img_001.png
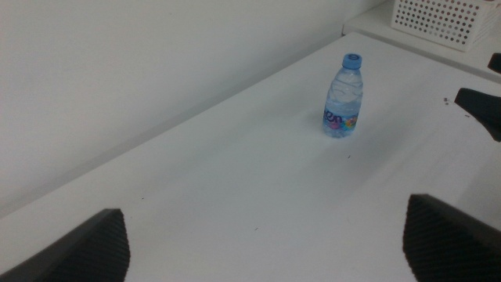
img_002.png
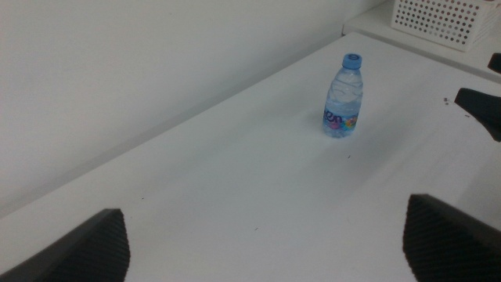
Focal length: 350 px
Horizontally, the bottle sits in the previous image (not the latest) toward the right.
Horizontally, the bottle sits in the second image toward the right.
